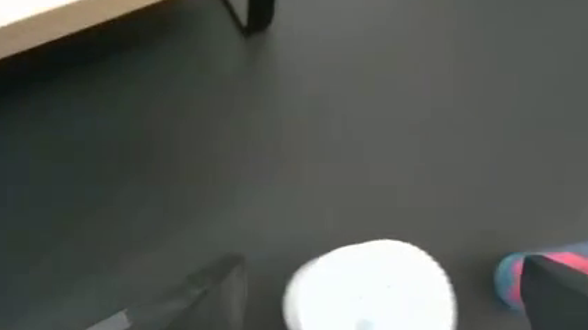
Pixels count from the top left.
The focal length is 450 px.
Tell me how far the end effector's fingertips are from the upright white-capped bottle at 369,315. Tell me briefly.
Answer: Looks like 0.5 inches.
